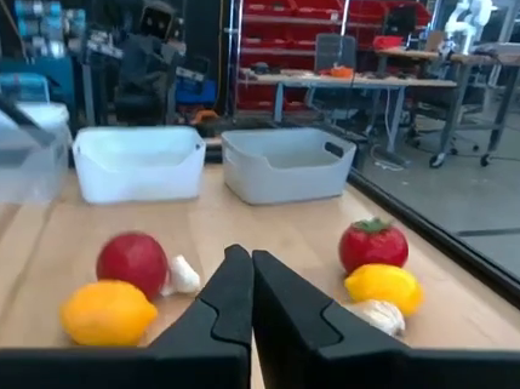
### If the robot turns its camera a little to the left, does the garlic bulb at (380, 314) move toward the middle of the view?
No.

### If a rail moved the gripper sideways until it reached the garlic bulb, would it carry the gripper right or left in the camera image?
Right.

